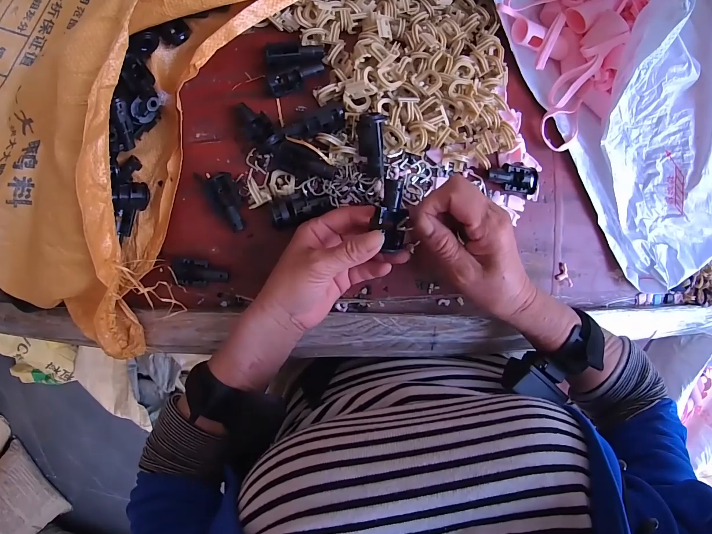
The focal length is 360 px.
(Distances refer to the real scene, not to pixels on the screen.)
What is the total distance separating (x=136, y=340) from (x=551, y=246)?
0.430 m

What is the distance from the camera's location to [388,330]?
12.50 inches

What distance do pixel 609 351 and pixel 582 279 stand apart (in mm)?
120

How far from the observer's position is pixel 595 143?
1.009ft

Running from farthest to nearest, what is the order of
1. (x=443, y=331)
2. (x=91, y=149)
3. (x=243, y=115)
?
(x=443, y=331), (x=243, y=115), (x=91, y=149)

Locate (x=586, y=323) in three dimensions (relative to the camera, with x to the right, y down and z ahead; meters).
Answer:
(0.191, 0.045, 0.248)

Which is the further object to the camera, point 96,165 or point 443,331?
point 443,331

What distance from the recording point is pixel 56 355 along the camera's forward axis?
0.810 meters

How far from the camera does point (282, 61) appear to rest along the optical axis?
10.80 inches

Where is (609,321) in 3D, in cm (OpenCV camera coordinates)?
(27.9, 5.6, 31.6)

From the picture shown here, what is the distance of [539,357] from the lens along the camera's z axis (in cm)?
27.3

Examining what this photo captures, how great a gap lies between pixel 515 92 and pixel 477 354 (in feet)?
0.897

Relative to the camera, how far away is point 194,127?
0.971ft

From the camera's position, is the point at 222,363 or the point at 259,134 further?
the point at 259,134

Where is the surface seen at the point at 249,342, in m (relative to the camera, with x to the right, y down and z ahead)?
(-0.082, 0.058, 0.264)

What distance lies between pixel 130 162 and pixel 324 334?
9.56 inches

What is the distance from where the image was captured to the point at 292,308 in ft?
0.871

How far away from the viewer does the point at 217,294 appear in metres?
0.312

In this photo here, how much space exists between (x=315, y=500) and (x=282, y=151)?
26.1 cm

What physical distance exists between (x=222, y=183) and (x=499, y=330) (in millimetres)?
295

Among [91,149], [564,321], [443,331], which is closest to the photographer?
[91,149]

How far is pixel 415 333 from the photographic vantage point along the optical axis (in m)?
0.318

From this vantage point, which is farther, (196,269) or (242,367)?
(196,269)
